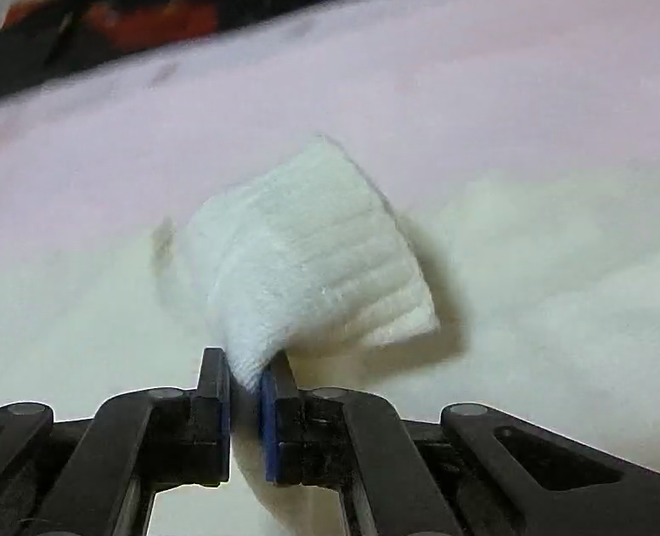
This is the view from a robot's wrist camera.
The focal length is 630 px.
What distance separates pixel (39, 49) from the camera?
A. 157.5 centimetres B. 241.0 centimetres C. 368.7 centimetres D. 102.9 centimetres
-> D. 102.9 centimetres
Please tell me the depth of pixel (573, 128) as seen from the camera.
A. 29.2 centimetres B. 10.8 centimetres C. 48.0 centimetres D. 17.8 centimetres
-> A. 29.2 centimetres
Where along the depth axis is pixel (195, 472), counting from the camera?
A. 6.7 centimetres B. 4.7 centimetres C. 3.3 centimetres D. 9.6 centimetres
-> D. 9.6 centimetres
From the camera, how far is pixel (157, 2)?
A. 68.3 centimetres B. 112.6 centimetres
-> B. 112.6 centimetres
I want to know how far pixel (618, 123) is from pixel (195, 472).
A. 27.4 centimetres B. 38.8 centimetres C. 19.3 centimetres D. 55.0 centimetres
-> A. 27.4 centimetres
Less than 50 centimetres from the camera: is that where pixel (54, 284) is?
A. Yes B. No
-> A. Yes
